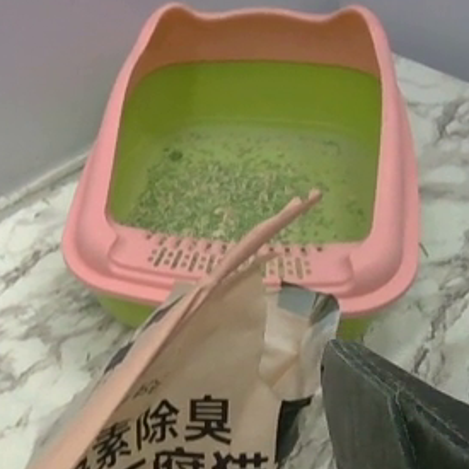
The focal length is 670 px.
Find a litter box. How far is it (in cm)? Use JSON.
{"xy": [248, 110], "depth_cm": 75.8}
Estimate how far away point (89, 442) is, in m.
0.220
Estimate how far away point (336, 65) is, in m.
0.693
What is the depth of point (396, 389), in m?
0.109
